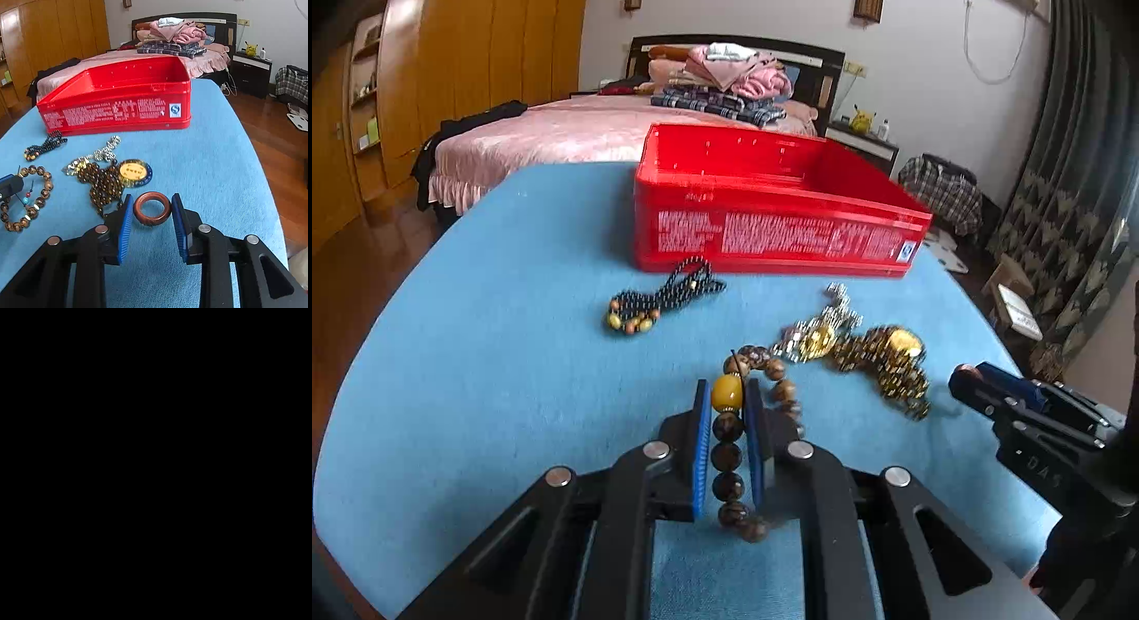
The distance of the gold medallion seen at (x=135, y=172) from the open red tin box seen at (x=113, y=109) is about 10 centimetres.
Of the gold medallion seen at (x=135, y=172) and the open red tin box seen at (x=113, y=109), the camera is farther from the open red tin box.
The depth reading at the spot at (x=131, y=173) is 16 centimetres.
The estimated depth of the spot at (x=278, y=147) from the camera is 89 centimetres.
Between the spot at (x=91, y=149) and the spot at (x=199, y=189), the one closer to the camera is the spot at (x=199, y=189).
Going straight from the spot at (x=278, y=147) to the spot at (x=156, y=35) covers 134 centimetres.
